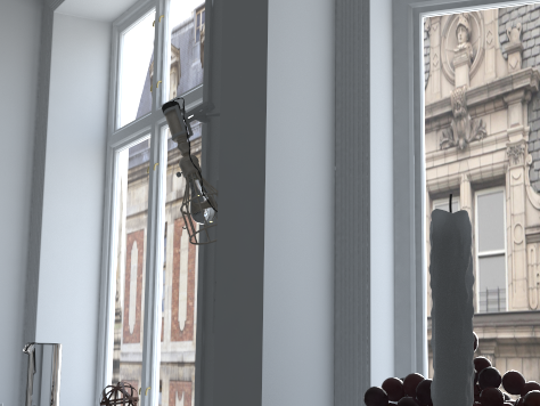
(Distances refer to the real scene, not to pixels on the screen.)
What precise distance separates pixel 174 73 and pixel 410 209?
1803mm

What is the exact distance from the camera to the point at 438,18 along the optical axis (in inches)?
116

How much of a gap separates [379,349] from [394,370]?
0.15m

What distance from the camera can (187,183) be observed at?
2.65 meters

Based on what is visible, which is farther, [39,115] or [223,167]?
[39,115]

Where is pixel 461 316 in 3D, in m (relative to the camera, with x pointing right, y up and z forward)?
(0.12, -0.07, 0.66)

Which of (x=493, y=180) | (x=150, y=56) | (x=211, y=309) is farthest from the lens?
(x=150, y=56)

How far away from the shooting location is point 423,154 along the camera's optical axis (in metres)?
2.89

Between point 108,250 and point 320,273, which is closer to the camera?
point 320,273

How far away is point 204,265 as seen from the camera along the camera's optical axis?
3.08 metres

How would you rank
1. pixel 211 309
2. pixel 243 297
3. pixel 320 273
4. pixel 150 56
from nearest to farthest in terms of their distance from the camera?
pixel 243 297
pixel 320 273
pixel 211 309
pixel 150 56

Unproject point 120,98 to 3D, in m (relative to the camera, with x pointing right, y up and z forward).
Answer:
(-0.73, 0.51, 4.91)

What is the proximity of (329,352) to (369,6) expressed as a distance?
3.09 ft

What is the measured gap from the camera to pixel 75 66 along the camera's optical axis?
16.0 ft

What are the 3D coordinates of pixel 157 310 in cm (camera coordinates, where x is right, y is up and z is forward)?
(-47, -45, 426)

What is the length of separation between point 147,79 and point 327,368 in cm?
239

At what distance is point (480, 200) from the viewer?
2.81m

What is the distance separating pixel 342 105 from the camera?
2714 mm

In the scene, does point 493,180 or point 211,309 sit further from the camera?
point 211,309

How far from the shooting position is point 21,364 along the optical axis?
4.66 m

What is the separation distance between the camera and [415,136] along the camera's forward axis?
2.90 m

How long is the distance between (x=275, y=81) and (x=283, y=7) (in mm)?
203

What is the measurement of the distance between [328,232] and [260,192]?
332mm
